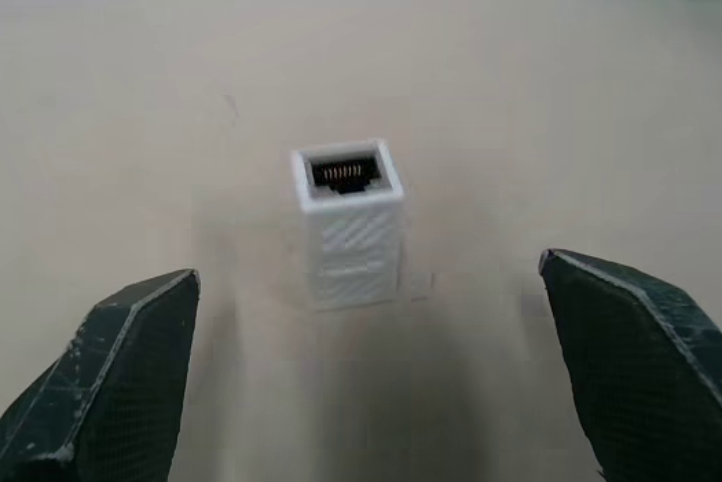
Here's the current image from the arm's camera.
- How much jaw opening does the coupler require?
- Around 0.017 meters across.
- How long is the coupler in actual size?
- Roughly 0.034 meters.
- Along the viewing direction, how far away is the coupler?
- About 0.097 meters from the camera.
